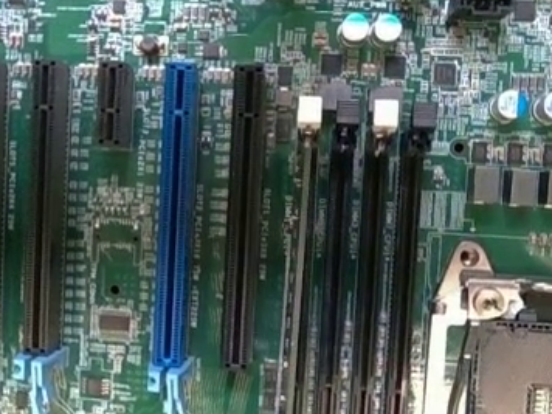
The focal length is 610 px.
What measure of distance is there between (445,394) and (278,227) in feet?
0.236

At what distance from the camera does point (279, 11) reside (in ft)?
0.615

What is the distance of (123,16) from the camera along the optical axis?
0.618ft

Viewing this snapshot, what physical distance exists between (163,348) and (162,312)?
0.011m

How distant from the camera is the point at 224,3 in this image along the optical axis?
18.8 centimetres

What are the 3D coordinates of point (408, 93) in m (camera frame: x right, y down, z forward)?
(0.040, -0.034, 0.187)

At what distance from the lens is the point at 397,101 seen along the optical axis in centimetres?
16.8

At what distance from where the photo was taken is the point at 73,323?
19.1 cm

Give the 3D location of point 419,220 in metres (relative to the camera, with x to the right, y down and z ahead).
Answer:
(0.042, 0.004, 0.185)

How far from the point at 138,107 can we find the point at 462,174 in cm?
10.1

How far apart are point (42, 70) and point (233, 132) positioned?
61 mm

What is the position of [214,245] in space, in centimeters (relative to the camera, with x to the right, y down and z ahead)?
(-1.9, 1.2, 18.9)

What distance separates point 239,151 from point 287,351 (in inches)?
2.49

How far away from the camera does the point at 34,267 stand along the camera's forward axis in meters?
0.184

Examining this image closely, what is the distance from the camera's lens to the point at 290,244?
18.8 cm

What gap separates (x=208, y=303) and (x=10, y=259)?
65 mm

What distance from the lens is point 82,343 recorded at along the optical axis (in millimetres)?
191

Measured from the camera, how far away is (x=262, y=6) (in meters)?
0.188
